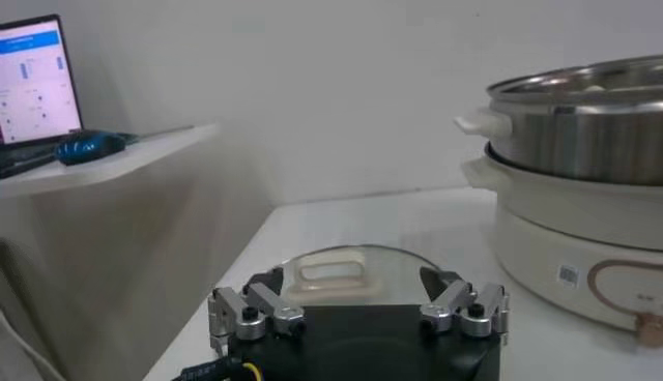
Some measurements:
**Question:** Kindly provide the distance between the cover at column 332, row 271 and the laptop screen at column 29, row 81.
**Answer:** 0.73 m

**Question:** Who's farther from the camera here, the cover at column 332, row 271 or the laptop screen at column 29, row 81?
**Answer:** the laptop screen

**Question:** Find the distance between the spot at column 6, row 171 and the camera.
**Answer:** 0.42 m

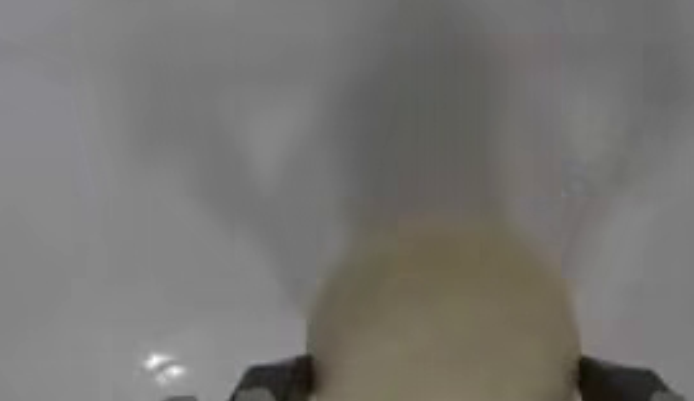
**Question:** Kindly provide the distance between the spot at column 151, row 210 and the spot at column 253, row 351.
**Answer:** 0.06 m

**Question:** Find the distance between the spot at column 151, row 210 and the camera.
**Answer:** 0.27 m

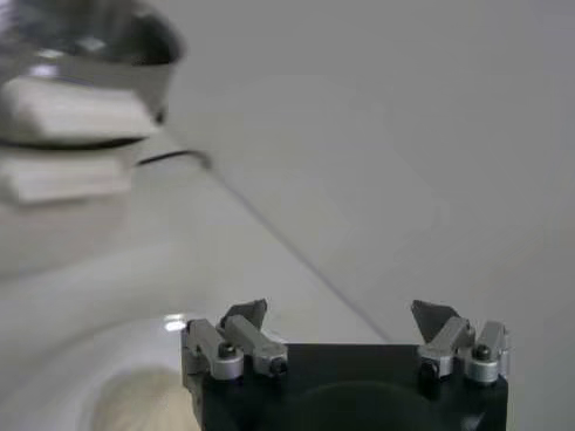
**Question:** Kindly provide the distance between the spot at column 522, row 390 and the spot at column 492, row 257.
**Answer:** 0.16 m

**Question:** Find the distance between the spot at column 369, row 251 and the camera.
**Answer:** 0.52 m

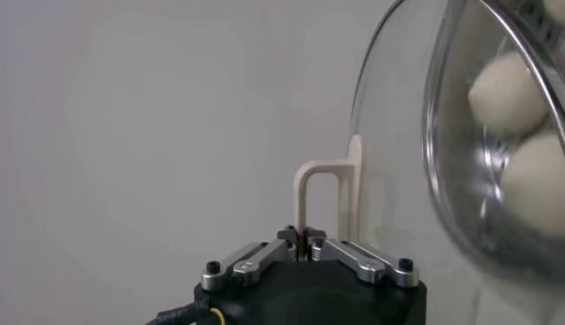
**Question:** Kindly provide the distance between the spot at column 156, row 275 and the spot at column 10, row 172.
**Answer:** 0.33 m

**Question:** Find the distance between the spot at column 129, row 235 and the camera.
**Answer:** 0.56 m

